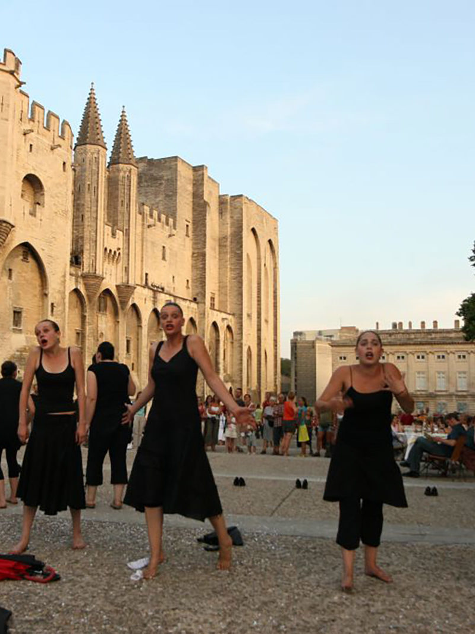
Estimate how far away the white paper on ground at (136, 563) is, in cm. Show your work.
Edges: (127, 566), (149, 559)
True size ~ 16.6 cm
Apparent size = sqrt((149 - 127)**2 + (566 - 559)**2) = 23 px
Focal length ~ 660 px
Depth = focal length * true size / apparent size = 660 * 16.6 / 23 = 476.3 cm
